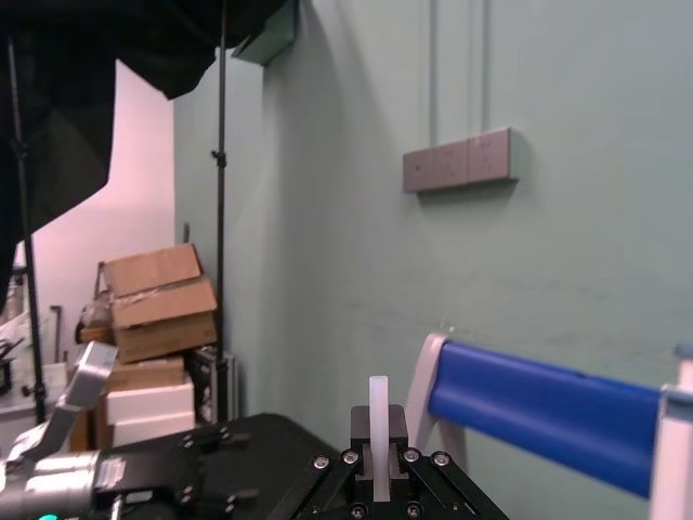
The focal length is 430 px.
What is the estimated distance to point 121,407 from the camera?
1584 millimetres

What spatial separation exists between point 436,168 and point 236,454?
0.652 m

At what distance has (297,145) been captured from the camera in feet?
4.477

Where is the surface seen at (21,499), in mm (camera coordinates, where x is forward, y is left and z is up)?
(368, 286, -202)

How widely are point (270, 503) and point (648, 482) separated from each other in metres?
0.482

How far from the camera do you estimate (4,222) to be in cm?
109.6

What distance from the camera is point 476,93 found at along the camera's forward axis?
82.0 cm

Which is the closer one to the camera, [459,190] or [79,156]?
[459,190]

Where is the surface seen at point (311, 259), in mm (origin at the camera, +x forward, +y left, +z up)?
(1318, 121, 23)

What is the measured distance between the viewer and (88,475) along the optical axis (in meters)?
0.392

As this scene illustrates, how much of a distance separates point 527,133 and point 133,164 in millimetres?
2307

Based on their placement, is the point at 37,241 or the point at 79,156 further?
the point at 37,241

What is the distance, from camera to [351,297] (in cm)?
115.9

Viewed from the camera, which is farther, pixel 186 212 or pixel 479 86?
pixel 186 212

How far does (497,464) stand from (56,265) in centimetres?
238.1

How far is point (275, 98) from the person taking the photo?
1470 millimetres

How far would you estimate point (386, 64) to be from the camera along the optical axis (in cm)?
102.0
